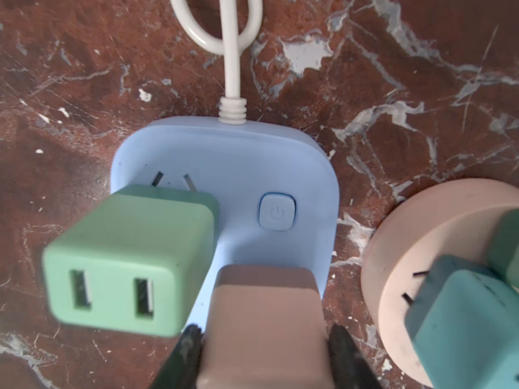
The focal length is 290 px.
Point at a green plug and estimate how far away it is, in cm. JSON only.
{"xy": [127, 264], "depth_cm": 7.6}
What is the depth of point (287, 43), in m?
0.131
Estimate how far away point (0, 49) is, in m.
0.137
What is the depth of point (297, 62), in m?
0.133
